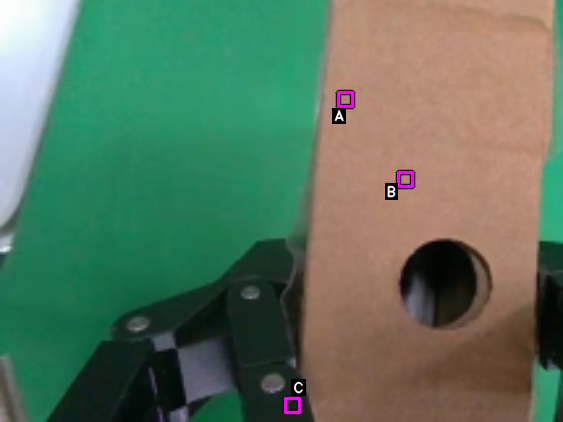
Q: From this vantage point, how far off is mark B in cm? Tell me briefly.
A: In camera coordinates, mark B has a depth of 12 cm.
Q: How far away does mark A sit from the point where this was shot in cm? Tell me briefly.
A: Mark A appears at a camera distance of 12 cm.
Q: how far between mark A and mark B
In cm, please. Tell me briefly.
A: The Euclidean distance from mark A to mark B measures 2 cm.
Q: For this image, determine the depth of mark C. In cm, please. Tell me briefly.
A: Mark C has a depth from the camera of 9 cm.
